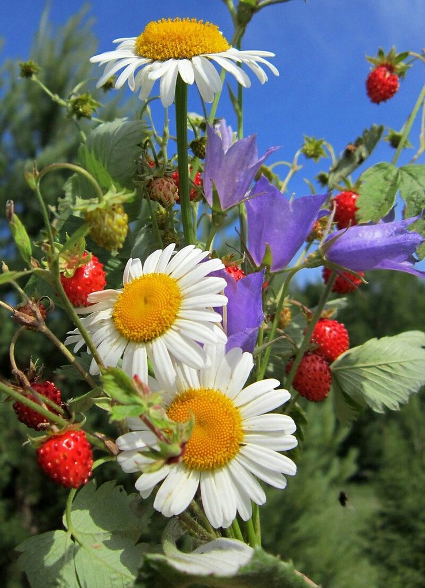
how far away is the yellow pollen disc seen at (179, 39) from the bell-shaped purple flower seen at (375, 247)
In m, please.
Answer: Looks like 0.060 metres.
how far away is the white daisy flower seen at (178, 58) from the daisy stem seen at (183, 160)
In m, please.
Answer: Looks like 0.022 metres.
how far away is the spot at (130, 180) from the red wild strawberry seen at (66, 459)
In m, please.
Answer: Looks like 0.064 metres.
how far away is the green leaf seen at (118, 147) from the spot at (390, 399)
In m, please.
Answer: Looks like 0.085 metres.
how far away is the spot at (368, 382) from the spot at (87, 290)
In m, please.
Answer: Looks like 0.072 metres.
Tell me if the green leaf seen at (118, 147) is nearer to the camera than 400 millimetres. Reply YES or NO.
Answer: YES
